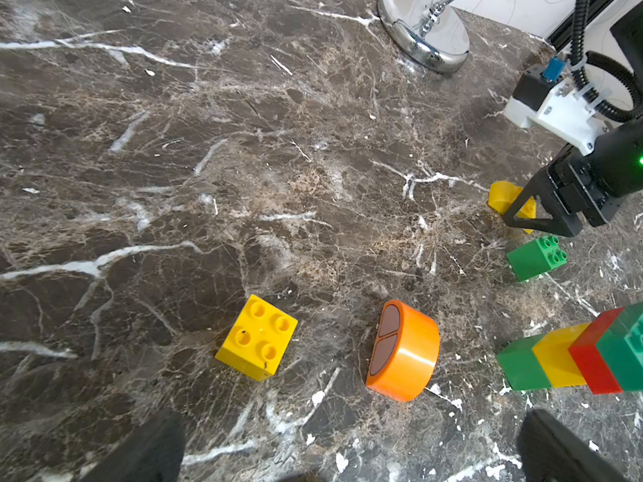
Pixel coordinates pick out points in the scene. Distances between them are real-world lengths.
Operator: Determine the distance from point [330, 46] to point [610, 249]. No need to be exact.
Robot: 45 cm.
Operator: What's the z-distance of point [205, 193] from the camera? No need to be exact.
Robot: 26 cm.
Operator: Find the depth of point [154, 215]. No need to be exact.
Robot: 24 cm.
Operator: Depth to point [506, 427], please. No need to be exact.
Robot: 27 cm.
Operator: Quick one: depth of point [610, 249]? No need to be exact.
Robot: 44 cm.
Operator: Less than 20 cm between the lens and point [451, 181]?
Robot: No.
